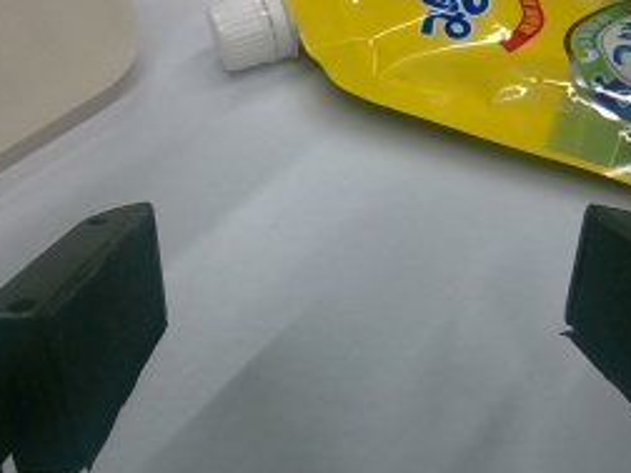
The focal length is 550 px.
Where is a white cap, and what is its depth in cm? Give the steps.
Location: (254, 28)
Endpoints: (217, 39), (289, 18)
Apparent size = √((289 − 217)² + (39 − 18)²) = 75 px
Physical size ≈ 2.1 cm
Depth = focal length × physical size / apparent size = 550 × 2.1 / 75 = 15.4 cm
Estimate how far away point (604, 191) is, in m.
0.141
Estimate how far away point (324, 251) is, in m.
0.132
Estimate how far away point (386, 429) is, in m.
0.110
